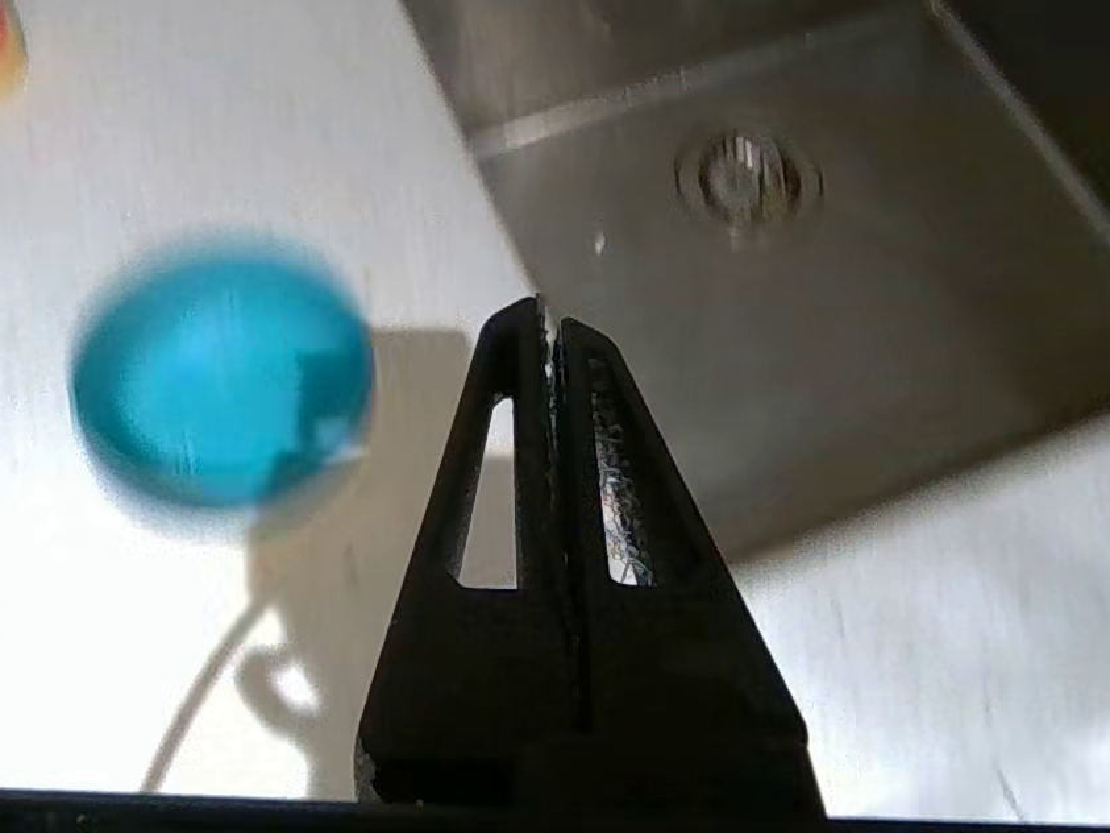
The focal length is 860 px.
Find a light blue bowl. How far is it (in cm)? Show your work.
Location: (224, 360)
Opposite edges: (96, 454), (351, 303)
Size in pixels = √((351 - 96)² + (454 - 303)²) = 296 px
Actual size ≈ 12.2 cm
Depth = focal length × actual size / size in pixels = 860 × 12.2 / 296 = 35.4 cm
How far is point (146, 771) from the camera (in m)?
0.336
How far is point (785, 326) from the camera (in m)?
0.651
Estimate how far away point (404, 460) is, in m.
0.382
